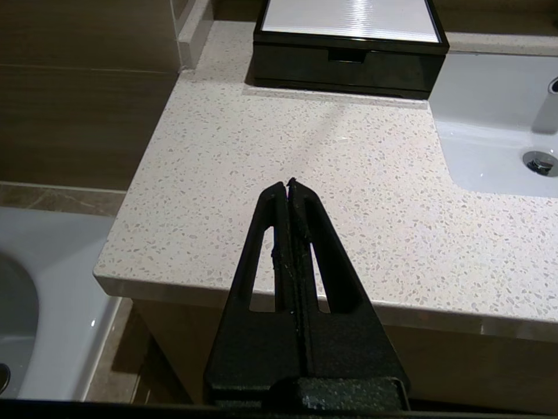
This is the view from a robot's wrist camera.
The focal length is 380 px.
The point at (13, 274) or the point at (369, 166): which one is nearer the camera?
point at (369, 166)
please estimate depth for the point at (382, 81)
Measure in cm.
45.9
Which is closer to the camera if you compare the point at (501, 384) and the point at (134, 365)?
point at (501, 384)
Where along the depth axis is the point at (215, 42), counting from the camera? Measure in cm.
55.9
